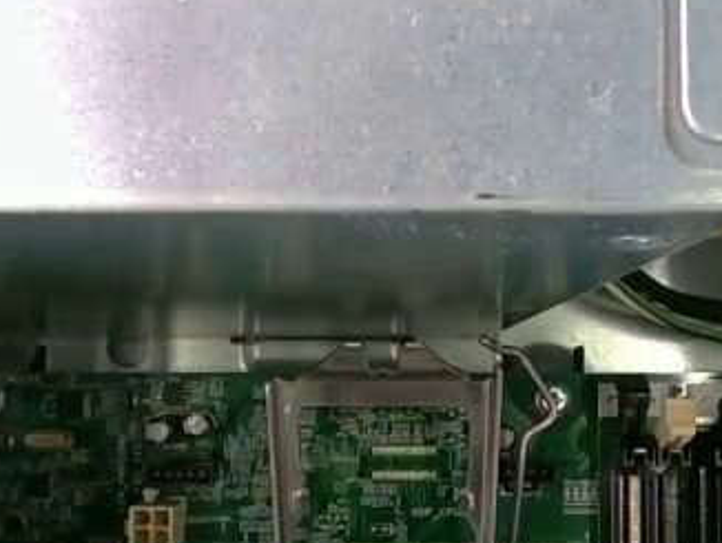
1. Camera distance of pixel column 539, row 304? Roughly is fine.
That's 5 inches.
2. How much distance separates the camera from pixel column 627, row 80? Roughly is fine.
That's 3 inches.
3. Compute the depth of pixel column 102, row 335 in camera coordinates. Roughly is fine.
Maybe 8 inches.
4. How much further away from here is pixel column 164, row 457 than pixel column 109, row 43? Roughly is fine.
Looks like 5 inches.
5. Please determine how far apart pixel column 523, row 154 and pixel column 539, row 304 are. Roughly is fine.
About 3 inches, straight-line.
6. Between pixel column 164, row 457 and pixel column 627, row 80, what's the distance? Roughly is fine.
I'd say 6 inches.
